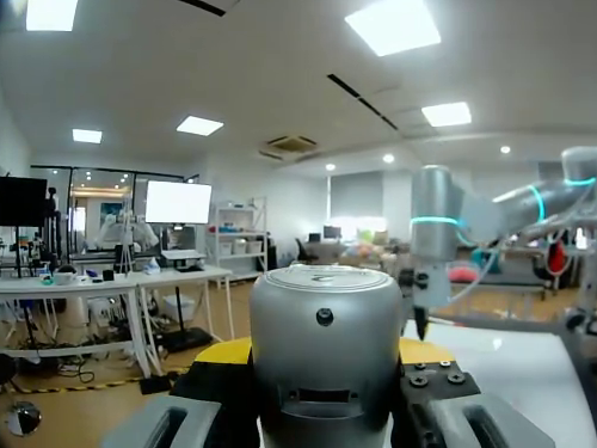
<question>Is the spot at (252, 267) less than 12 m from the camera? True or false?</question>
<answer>true</answer>
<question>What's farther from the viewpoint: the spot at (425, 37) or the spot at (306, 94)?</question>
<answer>spot at (306, 94)</answer>
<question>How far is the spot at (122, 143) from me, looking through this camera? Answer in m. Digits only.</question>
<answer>3.70</answer>
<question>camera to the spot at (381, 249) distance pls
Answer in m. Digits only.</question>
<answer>2.63</answer>
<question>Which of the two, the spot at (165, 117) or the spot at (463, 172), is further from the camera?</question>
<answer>spot at (463, 172)</answer>
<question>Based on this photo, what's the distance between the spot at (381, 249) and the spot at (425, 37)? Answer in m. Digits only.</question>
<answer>2.15</answer>
